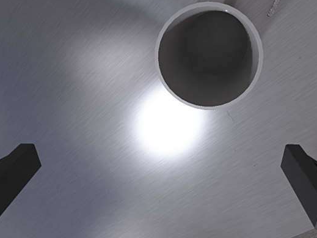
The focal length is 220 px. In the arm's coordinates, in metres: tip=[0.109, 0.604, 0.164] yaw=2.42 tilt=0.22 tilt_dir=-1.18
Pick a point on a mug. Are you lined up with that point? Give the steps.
Mug: pixel (210, 51)
Spot straight below the gripper: (206, 64)
Offset right in the picture ≈ 0.005 m
Offset up in the picture ≈ 0.016 m
Picture right, in the arm's axes = (cos(yaw), sin(yaw)) = (cos(2.42), sin(2.42)) = (-0.751, 0.661)
Picture up, in the arm's axes = (-sin(yaw), cos(yaw)) = (-0.661, -0.751)
Move = offset right * picture right + offset up * picture up = 0.005 * (-0.751, 0.661) + 0.016 * (-0.661, -0.751) = (-0.014, -0.009) m
New position = tip + move = (0.109, 0.604) + (-0.014, -0.009) = (0.095, 0.595) m
Distance to move = sqrt((-0.014)^2 + (-0.009)^2) = 0.017 m
Lined up (within 0.02 m)? 0.017 < 0.02, so yes
